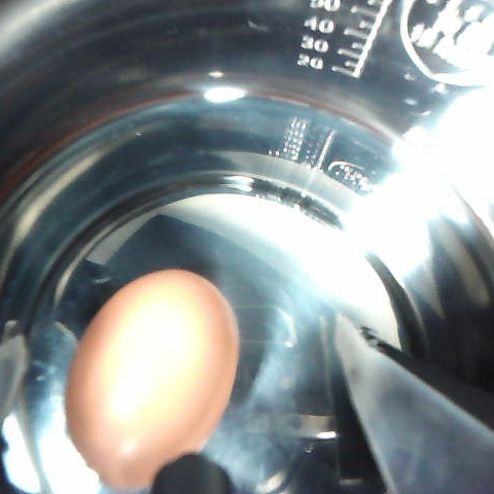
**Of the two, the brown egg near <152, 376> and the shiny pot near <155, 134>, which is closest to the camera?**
brown egg

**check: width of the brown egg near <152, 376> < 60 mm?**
Yes

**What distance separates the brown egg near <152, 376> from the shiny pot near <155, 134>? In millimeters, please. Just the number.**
73

